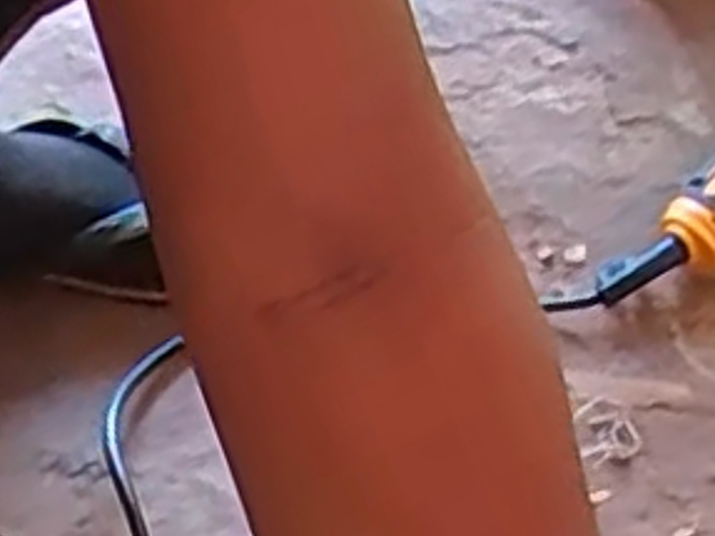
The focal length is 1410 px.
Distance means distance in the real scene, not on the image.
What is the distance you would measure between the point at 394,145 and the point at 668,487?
32.9 cm

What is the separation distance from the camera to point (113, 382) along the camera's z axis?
0.647 m

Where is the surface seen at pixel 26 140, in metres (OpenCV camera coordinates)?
(-0.154, -0.060, 0.678)

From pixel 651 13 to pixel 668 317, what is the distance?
0.826ft

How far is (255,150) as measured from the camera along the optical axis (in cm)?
33.6

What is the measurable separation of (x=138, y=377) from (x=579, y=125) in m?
0.298

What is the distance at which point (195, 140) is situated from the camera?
0.343m

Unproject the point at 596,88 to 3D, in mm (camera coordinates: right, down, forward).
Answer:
(136, -102, 793)

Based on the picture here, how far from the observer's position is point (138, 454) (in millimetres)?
623

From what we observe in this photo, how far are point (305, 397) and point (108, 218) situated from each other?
0.322 metres

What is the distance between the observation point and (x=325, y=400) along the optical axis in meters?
0.352

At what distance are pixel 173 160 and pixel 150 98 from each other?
16 mm

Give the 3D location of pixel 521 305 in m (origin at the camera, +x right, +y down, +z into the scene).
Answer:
(0.041, 0.009, 0.353)

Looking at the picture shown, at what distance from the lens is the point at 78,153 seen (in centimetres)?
66.5

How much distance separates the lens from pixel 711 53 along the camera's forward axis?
0.811m

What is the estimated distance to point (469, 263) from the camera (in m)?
0.344

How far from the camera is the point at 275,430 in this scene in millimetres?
364

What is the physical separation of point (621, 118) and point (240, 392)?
451 mm
